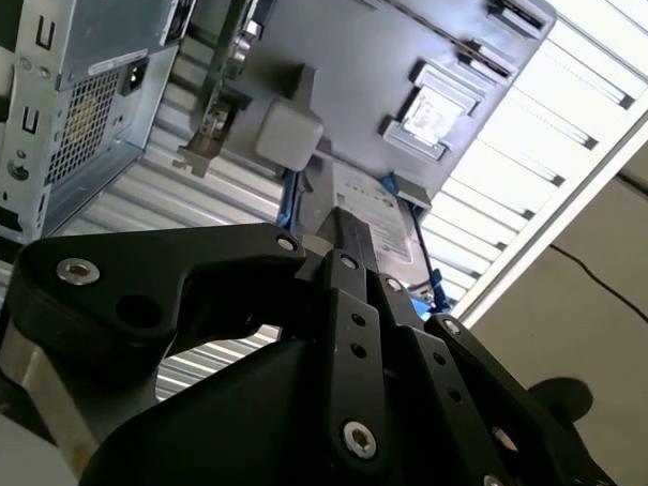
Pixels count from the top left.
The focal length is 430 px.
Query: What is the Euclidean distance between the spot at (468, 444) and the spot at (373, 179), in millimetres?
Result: 300 mm.
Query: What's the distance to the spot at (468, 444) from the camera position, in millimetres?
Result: 70 mm.
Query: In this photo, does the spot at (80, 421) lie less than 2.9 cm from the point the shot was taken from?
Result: No.
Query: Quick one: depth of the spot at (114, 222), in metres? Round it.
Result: 0.40 m.
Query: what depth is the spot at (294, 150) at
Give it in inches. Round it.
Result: 8 in.
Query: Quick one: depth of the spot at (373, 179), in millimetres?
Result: 357 mm.
